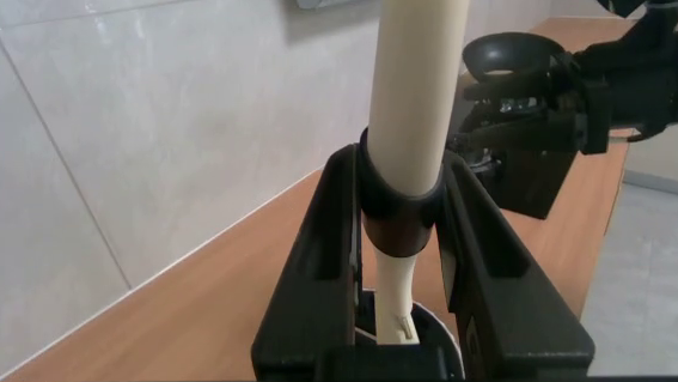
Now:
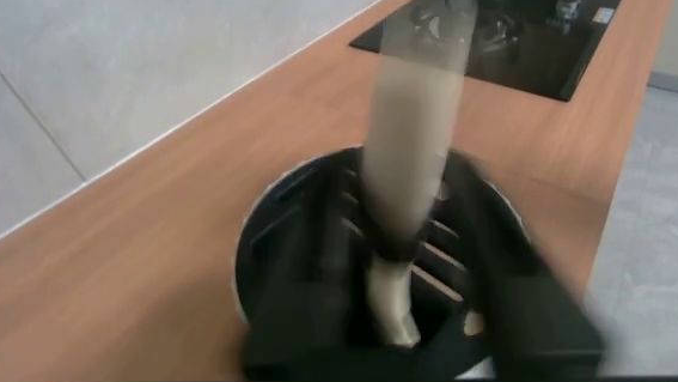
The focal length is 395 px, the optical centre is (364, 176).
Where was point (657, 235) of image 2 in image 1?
[667, 338]
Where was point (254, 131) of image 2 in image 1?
[275, 245]
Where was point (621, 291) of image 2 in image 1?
out of view
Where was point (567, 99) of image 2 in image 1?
[543, 218]
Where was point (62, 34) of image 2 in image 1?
[134, 173]
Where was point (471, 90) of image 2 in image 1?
hidden
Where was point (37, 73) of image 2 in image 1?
[111, 204]
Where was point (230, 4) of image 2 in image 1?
[261, 140]
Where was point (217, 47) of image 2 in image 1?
[248, 173]
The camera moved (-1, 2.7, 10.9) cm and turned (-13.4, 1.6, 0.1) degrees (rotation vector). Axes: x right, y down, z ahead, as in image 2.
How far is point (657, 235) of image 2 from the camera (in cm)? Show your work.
Same point in image 1: (667, 338)
Lens distortion: too large to triangulate
Depth by eye ≈ 137.7 cm
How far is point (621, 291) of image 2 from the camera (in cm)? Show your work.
Same point in image 1: out of view, so can't triangulate
Depth by eye ≈ 119.0 cm
